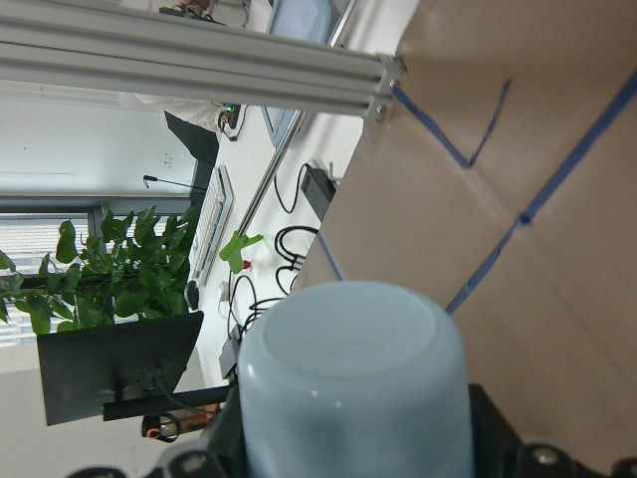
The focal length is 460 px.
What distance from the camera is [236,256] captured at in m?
1.006

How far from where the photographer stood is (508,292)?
38.9cm

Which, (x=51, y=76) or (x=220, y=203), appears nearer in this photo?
(x=51, y=76)

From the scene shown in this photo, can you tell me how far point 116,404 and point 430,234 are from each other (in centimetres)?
91.1

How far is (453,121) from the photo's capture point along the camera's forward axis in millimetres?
436

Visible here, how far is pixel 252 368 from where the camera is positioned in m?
0.110

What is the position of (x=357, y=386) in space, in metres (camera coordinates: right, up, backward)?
(0.008, -0.031, -0.098)

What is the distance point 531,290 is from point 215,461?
32.4 cm

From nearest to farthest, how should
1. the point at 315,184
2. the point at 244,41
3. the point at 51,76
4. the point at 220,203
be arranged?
the point at 51,76, the point at 244,41, the point at 315,184, the point at 220,203

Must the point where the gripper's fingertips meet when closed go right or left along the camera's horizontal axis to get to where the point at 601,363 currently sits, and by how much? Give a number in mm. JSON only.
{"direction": "right", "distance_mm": 185}

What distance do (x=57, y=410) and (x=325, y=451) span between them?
1231 mm

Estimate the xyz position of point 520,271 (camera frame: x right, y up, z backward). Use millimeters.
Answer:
(163, -26, -379)

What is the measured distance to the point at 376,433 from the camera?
96 millimetres

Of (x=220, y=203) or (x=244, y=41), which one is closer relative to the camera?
(x=244, y=41)

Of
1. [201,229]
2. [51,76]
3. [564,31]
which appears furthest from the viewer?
[201,229]

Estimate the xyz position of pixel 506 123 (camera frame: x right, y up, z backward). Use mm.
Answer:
(155, 96, -386)

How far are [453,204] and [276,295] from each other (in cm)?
61.5

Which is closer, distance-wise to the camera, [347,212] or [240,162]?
[347,212]

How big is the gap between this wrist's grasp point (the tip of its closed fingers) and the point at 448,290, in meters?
0.310

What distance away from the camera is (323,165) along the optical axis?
31.48 inches

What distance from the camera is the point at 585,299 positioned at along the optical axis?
0.331 metres

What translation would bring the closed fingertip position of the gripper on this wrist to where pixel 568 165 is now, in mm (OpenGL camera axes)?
(171, 111, -180)

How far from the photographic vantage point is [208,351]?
1.466 meters

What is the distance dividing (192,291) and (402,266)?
1.197 m

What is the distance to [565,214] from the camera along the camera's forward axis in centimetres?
34.3

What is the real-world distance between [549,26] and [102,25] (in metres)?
0.339

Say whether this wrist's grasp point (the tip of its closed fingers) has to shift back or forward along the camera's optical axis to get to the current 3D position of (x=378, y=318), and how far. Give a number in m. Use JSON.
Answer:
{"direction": "back", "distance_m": 0.039}
